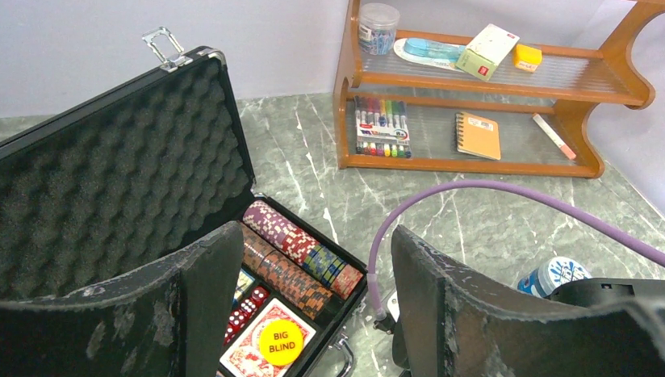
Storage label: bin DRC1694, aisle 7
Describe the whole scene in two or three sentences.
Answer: An open case with a foam-lined lid sits on a grey marbled surface, holding rows of poker chips, red dice, cards and a yellow disc. Behind it is a wooden two-tier shelf with a tub, boxes, a set of colored markers and a small orange notebook. Black gripper fingers and a curved purple tube are in the foreground.
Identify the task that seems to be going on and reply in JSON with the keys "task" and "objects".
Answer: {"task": "packing or unpacking a poker set", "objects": ["open case", "poker chips", "red dice", "playing cards", "yellow BIG BLIND disc"]}
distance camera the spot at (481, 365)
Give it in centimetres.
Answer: 6.3
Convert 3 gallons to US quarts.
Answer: 3 gallons is equal to 12 US quarts.
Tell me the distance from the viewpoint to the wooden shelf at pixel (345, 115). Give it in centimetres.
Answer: 64.4
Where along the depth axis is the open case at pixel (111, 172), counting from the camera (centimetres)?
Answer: 32.6
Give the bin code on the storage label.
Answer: Bin DRC1694
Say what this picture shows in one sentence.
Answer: A gripper is held over a grey marbled surface with an open black case of poker chips on the left and a small wooden shelf holding assorted items at the back.
